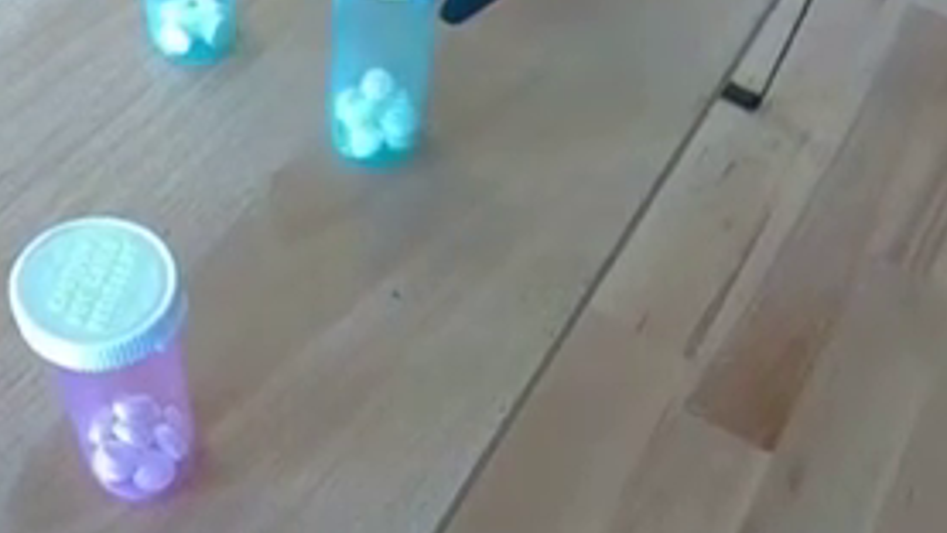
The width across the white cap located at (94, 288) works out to 0.026 meters.
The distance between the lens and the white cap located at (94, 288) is 0.175 meters.
